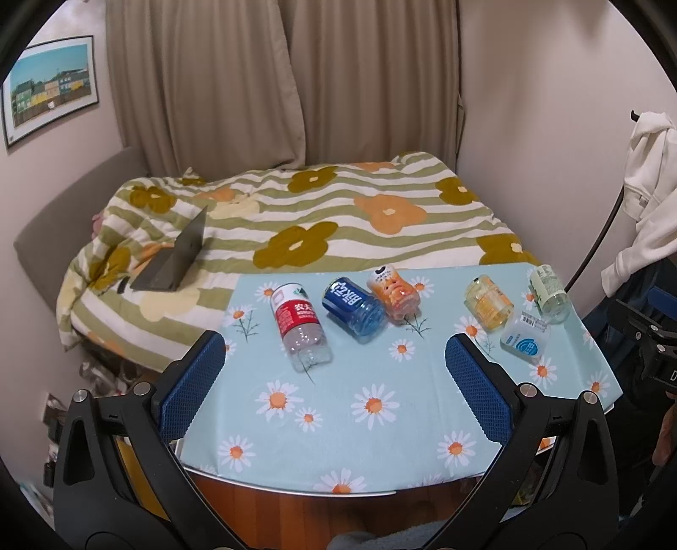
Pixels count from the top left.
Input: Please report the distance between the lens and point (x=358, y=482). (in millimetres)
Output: 229mm or so.
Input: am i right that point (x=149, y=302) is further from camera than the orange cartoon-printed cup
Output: yes
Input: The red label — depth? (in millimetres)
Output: I'd estimate 364mm.
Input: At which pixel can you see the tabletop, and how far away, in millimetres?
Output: (x=381, y=440), 273mm
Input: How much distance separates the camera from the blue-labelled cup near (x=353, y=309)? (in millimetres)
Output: 380mm, roughly.
